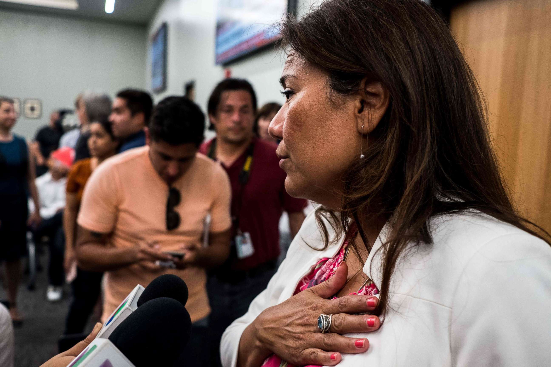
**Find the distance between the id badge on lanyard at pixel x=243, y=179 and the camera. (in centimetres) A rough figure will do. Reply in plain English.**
From the lens, the id badge on lanyard at pixel x=243, y=179 is about 271 centimetres away.

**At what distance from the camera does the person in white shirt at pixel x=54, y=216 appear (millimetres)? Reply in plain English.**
The person in white shirt at pixel x=54, y=216 appears at a camera distance of 4486 millimetres.

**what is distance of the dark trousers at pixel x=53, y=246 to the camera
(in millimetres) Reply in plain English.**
The camera is separated from the dark trousers at pixel x=53, y=246 by 4239 millimetres.

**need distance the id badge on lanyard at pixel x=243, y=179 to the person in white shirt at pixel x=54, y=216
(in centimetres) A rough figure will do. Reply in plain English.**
The vector from the id badge on lanyard at pixel x=243, y=179 to the person in white shirt at pixel x=54, y=216 has a length of 230 centimetres.

